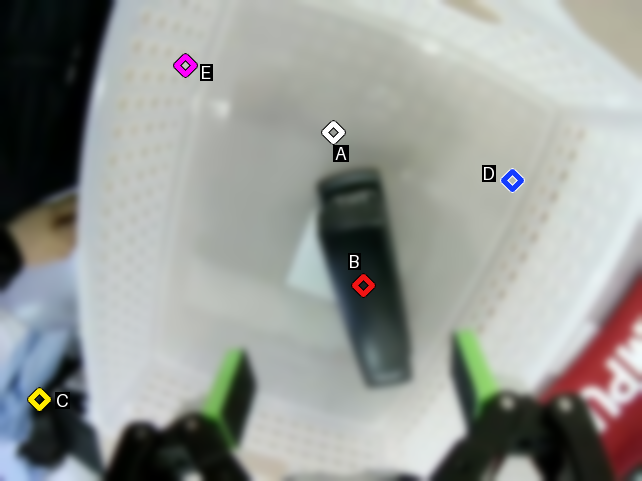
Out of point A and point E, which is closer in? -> point E
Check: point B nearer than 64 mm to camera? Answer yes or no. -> no
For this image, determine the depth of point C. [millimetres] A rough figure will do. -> 1083
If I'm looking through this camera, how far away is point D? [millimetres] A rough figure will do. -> 180
